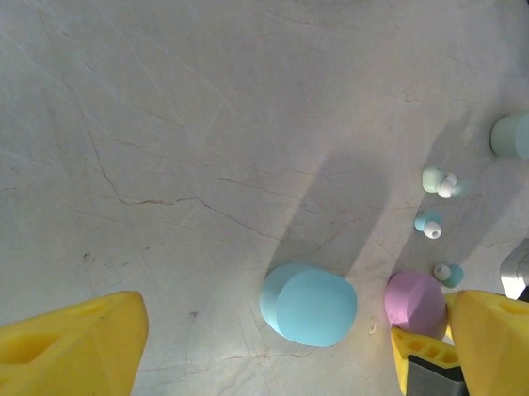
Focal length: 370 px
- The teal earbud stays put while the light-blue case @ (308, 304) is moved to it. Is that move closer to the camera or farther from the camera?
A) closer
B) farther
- B) farther
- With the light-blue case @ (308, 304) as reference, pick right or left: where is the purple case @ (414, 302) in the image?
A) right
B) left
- A) right
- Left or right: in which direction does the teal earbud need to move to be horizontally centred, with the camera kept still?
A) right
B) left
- B) left
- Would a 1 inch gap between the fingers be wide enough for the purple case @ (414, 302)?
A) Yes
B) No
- B) No
